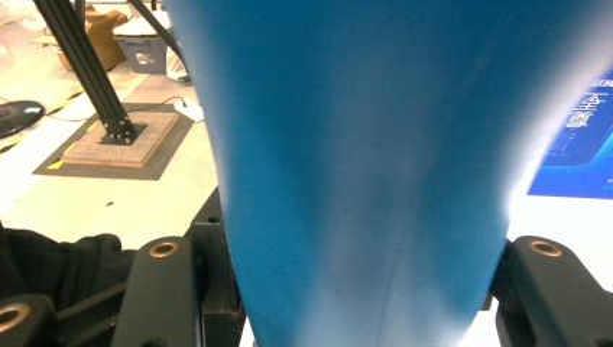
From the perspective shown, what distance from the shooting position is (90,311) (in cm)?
6.6

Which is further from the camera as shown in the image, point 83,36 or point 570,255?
point 83,36

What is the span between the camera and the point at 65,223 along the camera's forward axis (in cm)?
123.5

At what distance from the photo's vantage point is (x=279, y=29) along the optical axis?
0.037m

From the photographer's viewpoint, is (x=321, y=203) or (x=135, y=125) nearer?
(x=321, y=203)

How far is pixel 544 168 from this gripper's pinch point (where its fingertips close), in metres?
0.297

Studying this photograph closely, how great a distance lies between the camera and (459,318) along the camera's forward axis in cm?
7.1

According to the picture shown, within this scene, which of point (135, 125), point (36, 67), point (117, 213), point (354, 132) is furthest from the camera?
point (36, 67)

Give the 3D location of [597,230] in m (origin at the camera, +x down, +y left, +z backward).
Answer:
(0.055, -0.279, -0.299)

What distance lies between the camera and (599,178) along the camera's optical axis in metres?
0.308

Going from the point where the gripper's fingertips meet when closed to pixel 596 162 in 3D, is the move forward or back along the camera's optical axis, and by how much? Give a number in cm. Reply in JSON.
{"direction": "forward", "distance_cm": 18.3}

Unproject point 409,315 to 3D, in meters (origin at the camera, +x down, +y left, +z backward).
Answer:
(0.030, -0.022, -0.065)

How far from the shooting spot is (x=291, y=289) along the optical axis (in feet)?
0.207

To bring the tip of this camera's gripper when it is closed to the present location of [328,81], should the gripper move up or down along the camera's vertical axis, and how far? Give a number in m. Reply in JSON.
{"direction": "up", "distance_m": 0.018}

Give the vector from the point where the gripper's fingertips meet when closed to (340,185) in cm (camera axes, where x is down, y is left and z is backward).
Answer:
(-0.5, 0.4, 6.5)

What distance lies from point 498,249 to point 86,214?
152.7cm

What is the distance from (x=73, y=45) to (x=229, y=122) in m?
1.702

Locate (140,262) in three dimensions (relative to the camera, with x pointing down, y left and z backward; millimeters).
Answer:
(20, 36, -69)

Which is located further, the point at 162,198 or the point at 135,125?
the point at 135,125

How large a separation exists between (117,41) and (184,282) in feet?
8.632

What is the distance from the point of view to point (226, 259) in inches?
3.16

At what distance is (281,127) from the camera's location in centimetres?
4.4

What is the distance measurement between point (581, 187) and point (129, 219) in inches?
53.17

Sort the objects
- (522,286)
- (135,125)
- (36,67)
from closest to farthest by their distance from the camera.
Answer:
1. (522,286)
2. (135,125)
3. (36,67)

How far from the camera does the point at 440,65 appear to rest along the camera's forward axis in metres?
0.037

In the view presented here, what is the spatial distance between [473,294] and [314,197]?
4.5 centimetres

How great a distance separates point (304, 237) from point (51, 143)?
2102 millimetres
